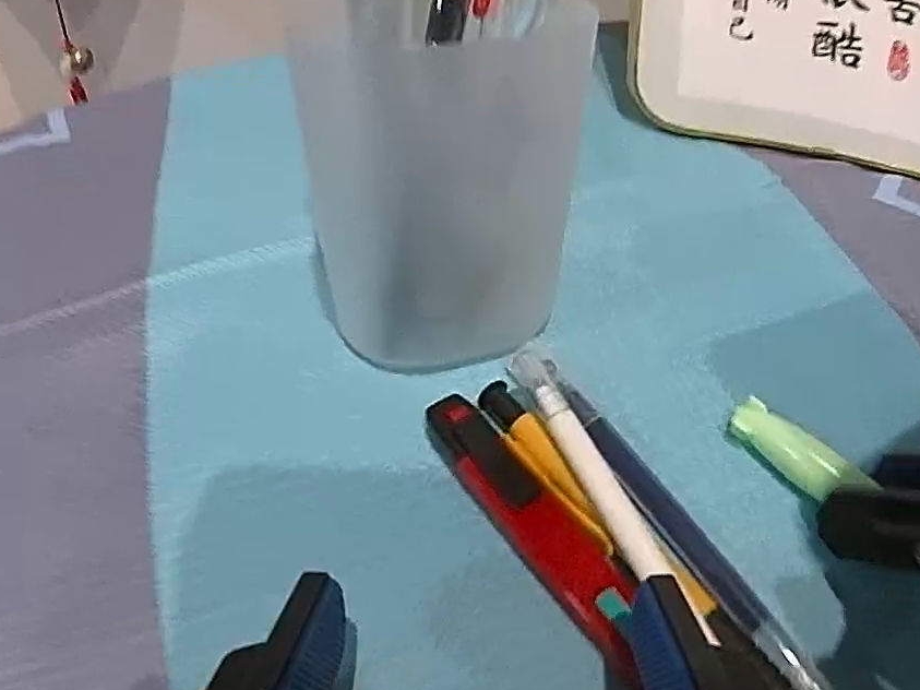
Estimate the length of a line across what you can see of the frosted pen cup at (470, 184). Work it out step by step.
True size ~ 6.4 cm
Endpoints: (310, 197), (573, 177)
Size in the image = sqrt((573 - 310)**2 + (197 - 177)**2) = 264 px
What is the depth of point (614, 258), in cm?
22.1
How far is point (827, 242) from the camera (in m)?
0.236
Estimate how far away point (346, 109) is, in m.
0.123
